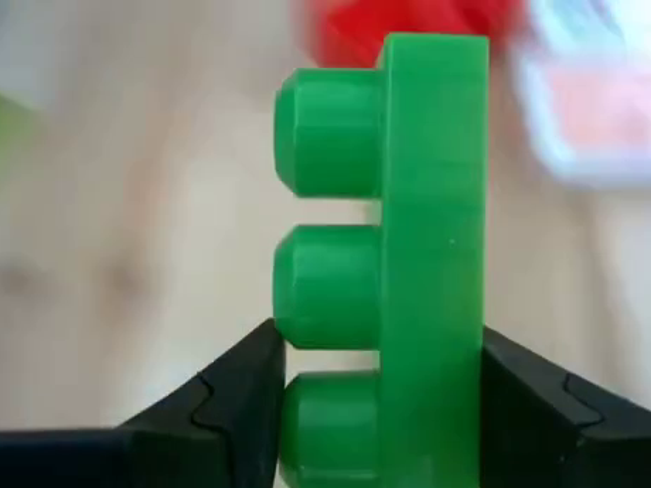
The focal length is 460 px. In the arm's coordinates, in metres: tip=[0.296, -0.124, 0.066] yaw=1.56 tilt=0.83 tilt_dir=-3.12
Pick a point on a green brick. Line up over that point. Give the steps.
Green brick: pixel (398, 255)
Spot straight below the gripper: (372, 338)
Gap right in the image ~ 0.004 m
Gap up in the image ~ 0.005 m
Image right, in the arm's axes = (cos(yaw), sin(yaw)) = (cos(1.56), sin(1.56)) = (0.011, 1.000)
Image up, in the arm's axes = (-sin(yaw), cos(yaw)) = (-1.000, 0.011)
Move = gap right * image right + gap up * image up = 0.004 * (0.011, 1.000) + 0.005 * (-1.000, 0.011) = (-0.005, 0.004) m
New position = tip + move = (0.296, -0.124) + (-0.005, 0.004) = (0.291, -0.120) m
Length of the move = sqrt((-0.005)**2 + 0.004**2) = 0.006 m
Already lined up (within 0.02 m)? 0.006 < 0.02, so yes
